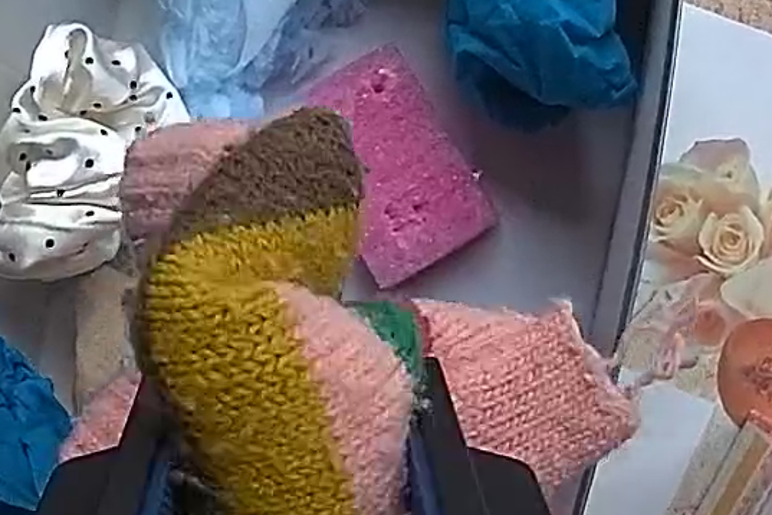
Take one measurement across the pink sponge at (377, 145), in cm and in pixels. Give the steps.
Physical span ≈ 7.1 cm
Endpoints: (335, 72), (442, 257)
Span in the image = √((442 − 335)² + (257 − 72)²) = 214 px
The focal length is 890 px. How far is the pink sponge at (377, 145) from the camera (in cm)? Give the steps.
Distance from the camera = focal length × physical span / span in the image = 890 × 7.1 / 214 = 29.5 cm
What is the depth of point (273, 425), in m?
0.093
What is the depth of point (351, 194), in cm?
11.1
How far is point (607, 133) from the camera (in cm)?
28.6
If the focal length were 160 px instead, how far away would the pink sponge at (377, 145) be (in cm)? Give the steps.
Distance from the camera = focal length × physical span / span in the image = 160 × 7.1 / 214 = 5.3 cm
